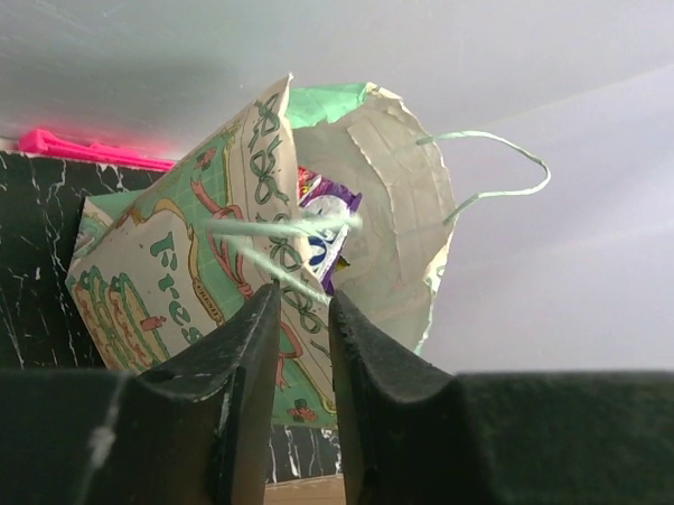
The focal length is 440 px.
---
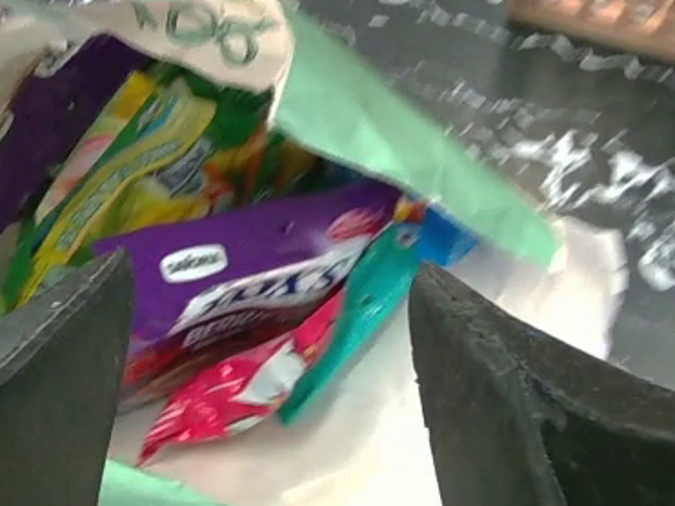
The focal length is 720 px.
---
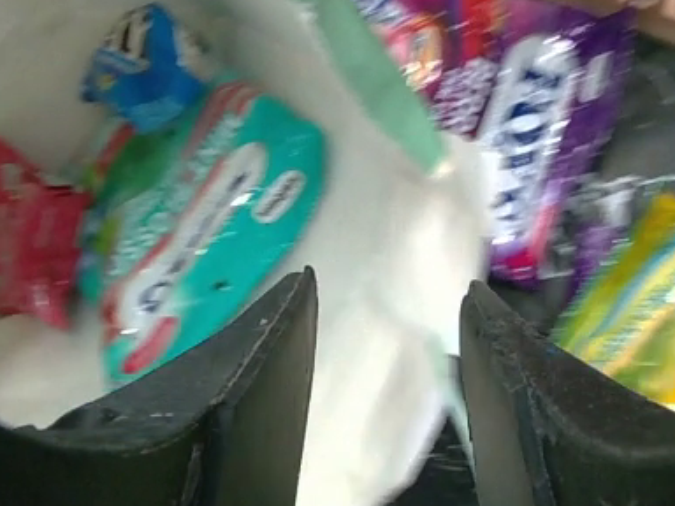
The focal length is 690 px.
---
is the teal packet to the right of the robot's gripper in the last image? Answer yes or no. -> No.
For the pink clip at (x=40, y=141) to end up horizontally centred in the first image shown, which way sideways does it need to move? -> Right.
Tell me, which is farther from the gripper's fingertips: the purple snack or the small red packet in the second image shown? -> The purple snack.
